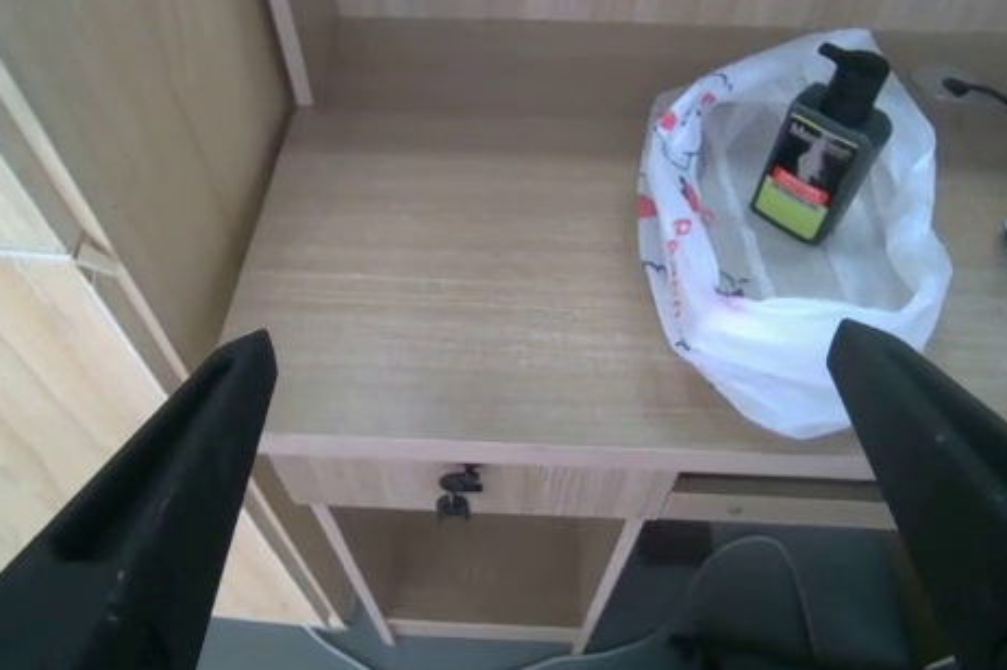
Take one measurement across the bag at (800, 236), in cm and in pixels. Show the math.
True size ≈ 20.3 cm
Opposite edges: (642, 257), (931, 220)
Apparent size = √((931 - 642)² + (257 - 220)²) = 291 px
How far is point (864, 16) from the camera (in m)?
0.69
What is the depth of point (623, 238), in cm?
54.5
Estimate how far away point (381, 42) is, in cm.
68.6
